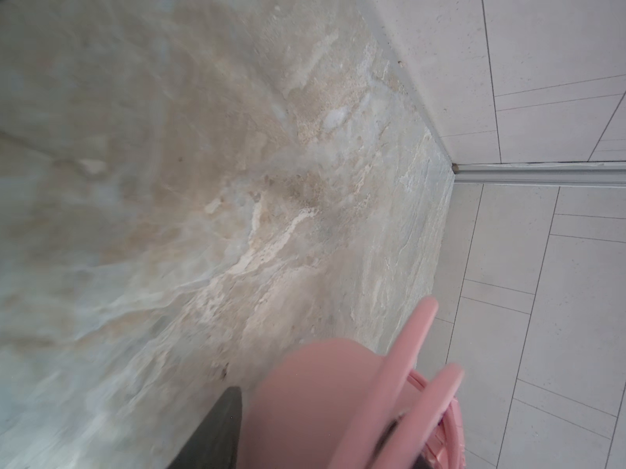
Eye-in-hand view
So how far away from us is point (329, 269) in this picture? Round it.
~0.25 m

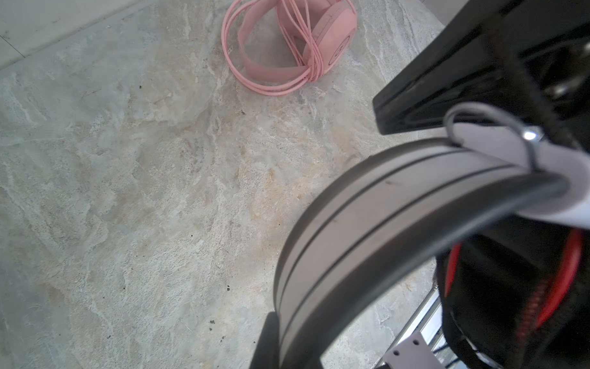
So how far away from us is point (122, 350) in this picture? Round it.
~0.26 m

